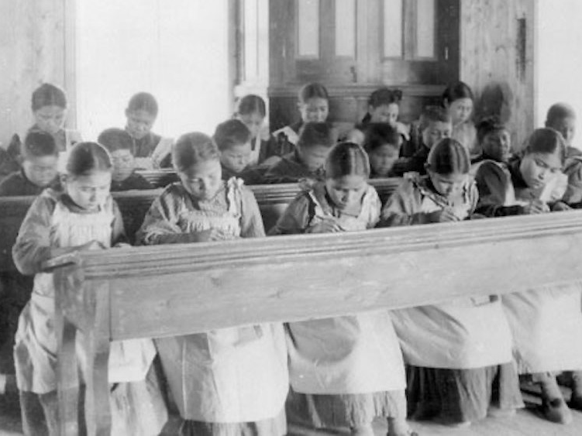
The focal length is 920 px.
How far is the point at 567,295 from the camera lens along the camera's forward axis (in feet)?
12.7

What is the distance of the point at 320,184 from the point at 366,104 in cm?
428

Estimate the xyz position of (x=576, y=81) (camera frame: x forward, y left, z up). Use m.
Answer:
(6.88, -2.15, 1.03)

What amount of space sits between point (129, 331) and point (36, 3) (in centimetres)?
583

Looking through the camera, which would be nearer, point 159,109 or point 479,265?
point 479,265

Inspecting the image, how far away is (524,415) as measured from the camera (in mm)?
3748

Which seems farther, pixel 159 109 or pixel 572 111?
pixel 159 109

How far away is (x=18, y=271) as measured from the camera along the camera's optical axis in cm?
410

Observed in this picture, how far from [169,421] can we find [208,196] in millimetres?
864

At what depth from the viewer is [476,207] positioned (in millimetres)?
4077

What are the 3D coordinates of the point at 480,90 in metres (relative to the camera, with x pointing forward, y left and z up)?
(7.62, -1.57, 1.07)

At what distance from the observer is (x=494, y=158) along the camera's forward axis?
218 inches

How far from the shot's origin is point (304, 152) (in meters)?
4.98

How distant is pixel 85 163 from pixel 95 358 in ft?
2.95

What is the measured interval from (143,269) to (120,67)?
17.0ft

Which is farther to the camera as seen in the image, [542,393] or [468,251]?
[542,393]

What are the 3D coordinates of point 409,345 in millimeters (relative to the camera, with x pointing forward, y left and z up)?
(3657, -472, -507)

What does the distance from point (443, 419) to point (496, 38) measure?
4.44 m

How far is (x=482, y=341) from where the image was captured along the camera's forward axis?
3.61 metres

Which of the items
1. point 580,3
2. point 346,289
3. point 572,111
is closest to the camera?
point 346,289

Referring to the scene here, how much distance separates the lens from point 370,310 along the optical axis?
306cm

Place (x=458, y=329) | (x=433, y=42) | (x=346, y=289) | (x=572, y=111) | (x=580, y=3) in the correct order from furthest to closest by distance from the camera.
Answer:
1. (x=433, y=42)
2. (x=580, y=3)
3. (x=572, y=111)
4. (x=458, y=329)
5. (x=346, y=289)

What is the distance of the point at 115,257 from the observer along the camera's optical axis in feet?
8.75
